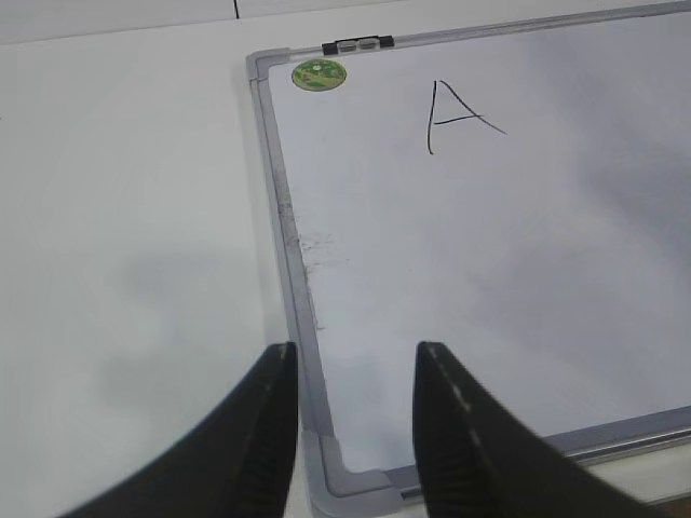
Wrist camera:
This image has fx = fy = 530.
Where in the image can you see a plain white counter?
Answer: <131, 271>
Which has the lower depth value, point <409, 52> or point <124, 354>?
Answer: Point <124, 354>.
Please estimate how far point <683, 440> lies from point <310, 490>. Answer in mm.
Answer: 209 mm.
